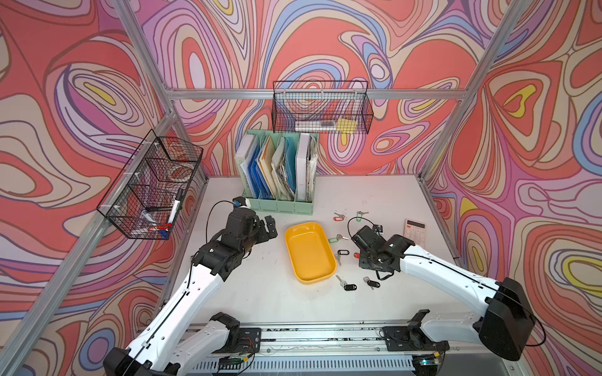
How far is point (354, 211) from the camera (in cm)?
107.6
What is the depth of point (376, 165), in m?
1.22
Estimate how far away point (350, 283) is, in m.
0.87
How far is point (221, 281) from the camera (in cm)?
49.7
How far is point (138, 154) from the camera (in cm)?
76.9
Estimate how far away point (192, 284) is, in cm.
46.0
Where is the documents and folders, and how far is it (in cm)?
(273, 168), 94.7 cm
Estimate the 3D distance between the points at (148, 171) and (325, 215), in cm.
71.8
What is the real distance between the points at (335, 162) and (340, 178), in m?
0.10
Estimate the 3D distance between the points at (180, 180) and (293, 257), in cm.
51.9
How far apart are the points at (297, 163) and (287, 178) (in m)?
0.12
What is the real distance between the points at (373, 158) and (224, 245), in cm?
89.8
